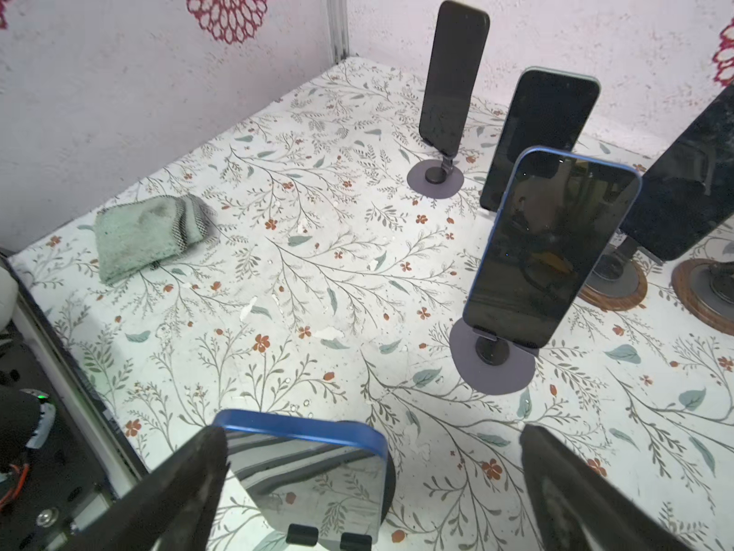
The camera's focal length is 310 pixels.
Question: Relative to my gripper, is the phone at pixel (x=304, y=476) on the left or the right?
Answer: I'd say left.

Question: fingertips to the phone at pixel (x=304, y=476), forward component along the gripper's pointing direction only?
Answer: About 0.8 in, forward only.

